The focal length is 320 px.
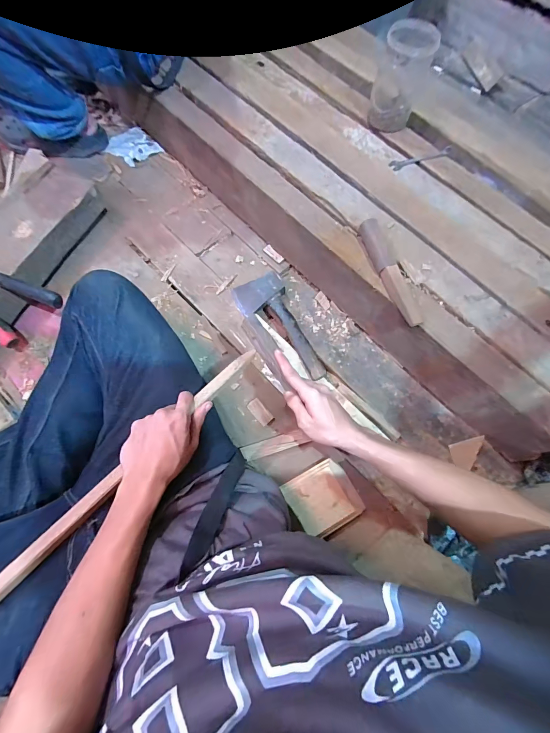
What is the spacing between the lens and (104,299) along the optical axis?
0.495 m

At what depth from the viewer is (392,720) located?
15.6 centimetres

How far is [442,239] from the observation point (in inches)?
25.83

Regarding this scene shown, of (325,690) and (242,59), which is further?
(242,59)

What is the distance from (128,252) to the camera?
2.479 feet

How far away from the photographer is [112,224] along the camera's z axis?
784mm

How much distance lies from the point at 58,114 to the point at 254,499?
932 mm

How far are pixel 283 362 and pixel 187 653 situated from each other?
331 mm

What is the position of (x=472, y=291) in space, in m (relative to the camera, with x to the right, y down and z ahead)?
(0.369, -0.140, 0.602)

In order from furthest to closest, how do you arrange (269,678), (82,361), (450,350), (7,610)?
1. (450,350)
2. (82,361)
3. (7,610)
4. (269,678)

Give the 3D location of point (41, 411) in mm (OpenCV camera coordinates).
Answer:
(-355, 68, 490)

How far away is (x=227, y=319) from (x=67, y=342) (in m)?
0.307

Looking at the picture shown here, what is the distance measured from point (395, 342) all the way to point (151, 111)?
83.0cm

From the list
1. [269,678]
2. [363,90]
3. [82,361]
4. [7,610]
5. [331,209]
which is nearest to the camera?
[269,678]

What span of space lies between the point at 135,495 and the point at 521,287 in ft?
2.386

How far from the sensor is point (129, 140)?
86.2cm

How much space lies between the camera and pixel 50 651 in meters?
0.287

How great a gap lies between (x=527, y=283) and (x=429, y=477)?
1.486 feet

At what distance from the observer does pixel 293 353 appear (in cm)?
68.3

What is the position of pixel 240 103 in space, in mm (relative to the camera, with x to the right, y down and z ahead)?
(-80, -617, 757)

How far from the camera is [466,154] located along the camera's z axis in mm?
757

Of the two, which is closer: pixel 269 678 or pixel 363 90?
pixel 269 678
